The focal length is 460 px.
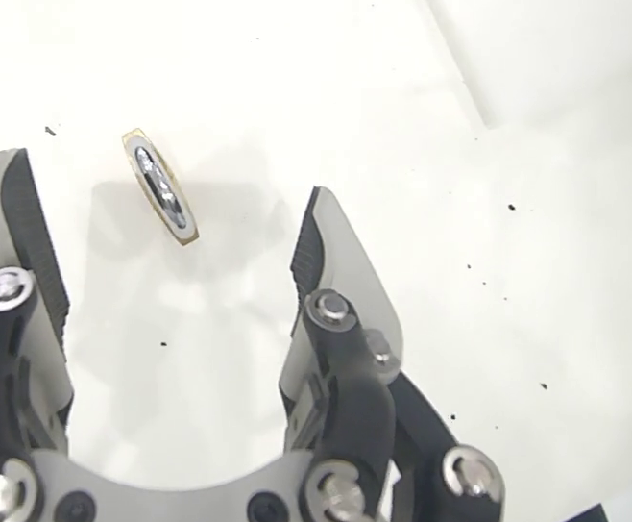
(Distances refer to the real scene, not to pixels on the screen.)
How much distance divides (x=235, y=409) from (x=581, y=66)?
0.22m

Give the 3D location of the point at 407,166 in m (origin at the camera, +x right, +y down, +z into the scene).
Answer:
(0.039, -0.041, 0.214)

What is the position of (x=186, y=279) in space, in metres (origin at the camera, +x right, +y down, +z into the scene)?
(-0.054, 0.009, 0.193)

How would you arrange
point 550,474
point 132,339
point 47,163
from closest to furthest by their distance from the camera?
point 47,163
point 132,339
point 550,474

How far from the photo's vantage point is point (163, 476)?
0.672 feet

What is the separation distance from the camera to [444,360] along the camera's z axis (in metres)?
0.23

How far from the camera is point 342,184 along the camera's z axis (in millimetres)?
207

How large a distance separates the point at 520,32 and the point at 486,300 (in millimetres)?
120

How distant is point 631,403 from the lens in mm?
269

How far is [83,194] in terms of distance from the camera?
0.17m

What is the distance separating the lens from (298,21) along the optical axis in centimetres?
19.0

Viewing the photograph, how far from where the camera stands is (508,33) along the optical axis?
0.22 metres

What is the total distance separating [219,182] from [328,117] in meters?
0.05

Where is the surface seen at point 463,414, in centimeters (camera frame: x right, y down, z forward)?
(6.4, 6.9, 24.2)

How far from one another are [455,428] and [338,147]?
139 mm

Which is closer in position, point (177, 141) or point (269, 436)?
point (177, 141)

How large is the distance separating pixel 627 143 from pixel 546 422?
13.4cm

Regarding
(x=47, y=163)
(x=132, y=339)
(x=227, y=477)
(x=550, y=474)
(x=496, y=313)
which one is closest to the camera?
(x=47, y=163)

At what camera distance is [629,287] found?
0.845 feet

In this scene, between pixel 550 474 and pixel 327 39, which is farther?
pixel 550 474

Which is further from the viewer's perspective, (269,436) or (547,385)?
(547,385)

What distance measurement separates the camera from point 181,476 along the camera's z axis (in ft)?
0.68

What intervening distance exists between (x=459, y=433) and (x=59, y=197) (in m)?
0.21
